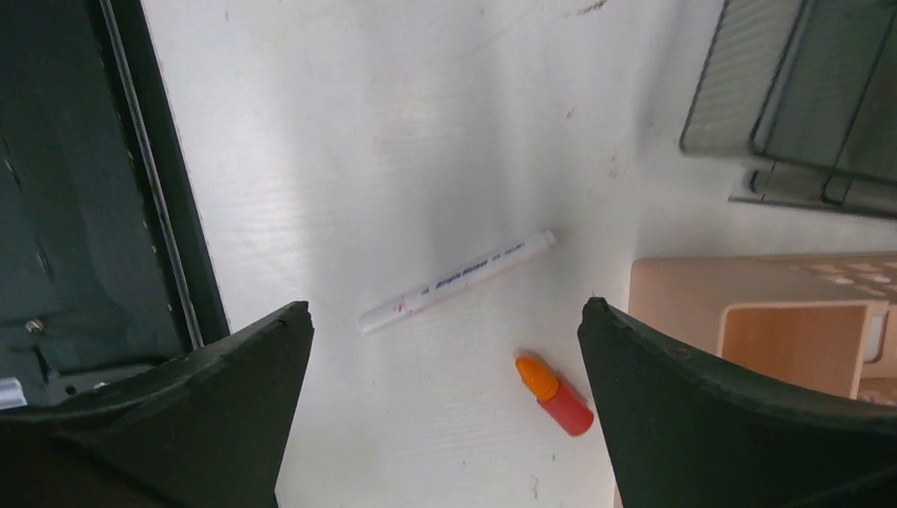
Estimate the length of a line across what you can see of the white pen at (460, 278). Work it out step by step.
Actual size: about 12.4 cm
Opposite edges: (360, 327), (552, 235)
Size in pixels = sqrt((552 - 360)^2 + (327 - 235)^2) = 213 px
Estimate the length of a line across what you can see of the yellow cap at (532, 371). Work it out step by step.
Actual size: about 2.9 cm
Opposite edges: (520, 357), (553, 395)
Size in pixels = sqrt((553 - 520)^2 + (395 - 357)^2) = 50 px
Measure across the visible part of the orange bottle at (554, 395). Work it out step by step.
Actual size: about 5.9 cm
Opposite edges: (517, 358), (587, 428)
Size in pixels = sqrt((587 - 517)^2 + (428 - 358)^2) = 99 px
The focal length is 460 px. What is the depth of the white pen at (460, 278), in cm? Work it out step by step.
Distance = focal length * actual size / size in pixels = 460 * 12.4 / 213 = 26.8 cm
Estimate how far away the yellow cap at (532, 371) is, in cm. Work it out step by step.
Distance = focal length * actual size / size in pixels = 460 * 2.9 / 50 = 26.7 cm
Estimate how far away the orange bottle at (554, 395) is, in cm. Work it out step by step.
Distance = focal length * actual size / size in pixels = 460 * 5.9 / 99 = 27.4 cm
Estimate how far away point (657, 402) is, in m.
0.096
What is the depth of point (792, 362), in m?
0.229
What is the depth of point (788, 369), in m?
0.231
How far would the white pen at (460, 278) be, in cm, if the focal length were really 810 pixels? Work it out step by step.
Distance = focal length * actual size / size in pixels = 810 * 12.4 / 213 = 47.2 cm
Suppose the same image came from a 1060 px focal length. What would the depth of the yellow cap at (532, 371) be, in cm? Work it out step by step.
Distance = focal length * actual size / size in pixels = 1060 * 2.9 / 50 = 61.5 cm
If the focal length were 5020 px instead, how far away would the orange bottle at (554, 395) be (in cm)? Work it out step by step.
Distance = focal length * actual size / size in pixels = 5020 * 5.9 / 99 = 299.2 cm
